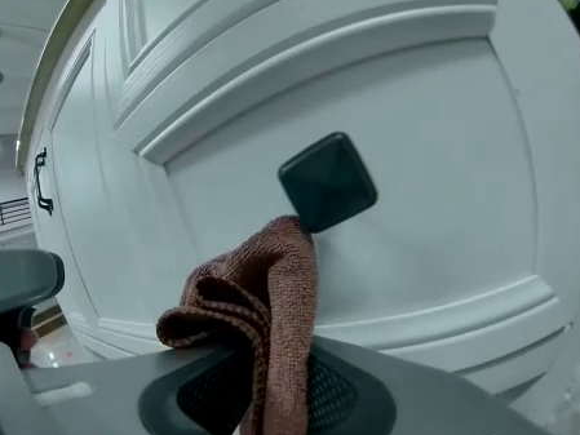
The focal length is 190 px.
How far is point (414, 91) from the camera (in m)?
0.06
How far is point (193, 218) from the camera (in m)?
0.11
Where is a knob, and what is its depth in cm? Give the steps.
Pixel: (327, 180)
Edge pixels: (289, 201), (364, 163)
Size in the image = √((364 − 289)² + (201 − 163)²) = 84 px
Physical size ≈ 3.1 cm
Depth = focal length × physical size ÷ size in the image = 190 × 3.1 ÷ 84 = 7.0 cm
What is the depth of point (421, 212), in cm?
7.2
